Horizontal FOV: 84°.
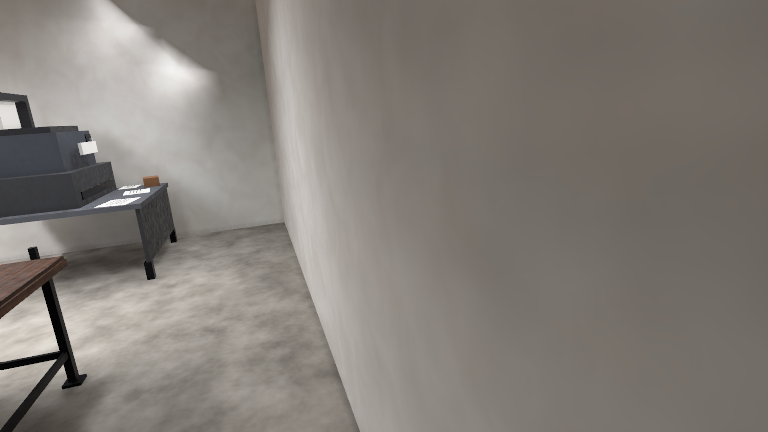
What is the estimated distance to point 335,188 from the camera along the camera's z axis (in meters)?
1.75

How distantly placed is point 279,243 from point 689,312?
16.720ft

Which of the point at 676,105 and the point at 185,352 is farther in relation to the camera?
the point at 185,352

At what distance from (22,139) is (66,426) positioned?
3035 mm

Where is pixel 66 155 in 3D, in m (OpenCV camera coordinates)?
(-3.120, -0.595, 4.184)

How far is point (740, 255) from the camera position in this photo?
0.940 feet

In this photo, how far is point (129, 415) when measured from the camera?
7.423ft

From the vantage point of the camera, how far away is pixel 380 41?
942 millimetres

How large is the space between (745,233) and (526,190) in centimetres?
23.8

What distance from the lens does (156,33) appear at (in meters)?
5.28

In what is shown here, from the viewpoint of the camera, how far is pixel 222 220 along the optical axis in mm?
5977

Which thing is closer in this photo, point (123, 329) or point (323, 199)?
point (323, 199)

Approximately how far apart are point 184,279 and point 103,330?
1001mm

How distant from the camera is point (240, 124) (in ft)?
18.99

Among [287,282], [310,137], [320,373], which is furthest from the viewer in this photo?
[287,282]

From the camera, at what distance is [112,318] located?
3.45 m

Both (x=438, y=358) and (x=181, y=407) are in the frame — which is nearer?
(x=438, y=358)

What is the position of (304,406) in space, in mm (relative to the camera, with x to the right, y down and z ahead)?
(-417, 998, 2231)

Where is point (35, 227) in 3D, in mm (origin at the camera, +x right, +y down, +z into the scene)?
(-4361, 144, 5327)

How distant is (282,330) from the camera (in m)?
3.05

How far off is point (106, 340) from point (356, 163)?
282.8 cm

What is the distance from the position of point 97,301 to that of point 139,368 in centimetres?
153.0

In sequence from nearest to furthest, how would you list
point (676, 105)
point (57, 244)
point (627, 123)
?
point (676, 105) < point (627, 123) < point (57, 244)
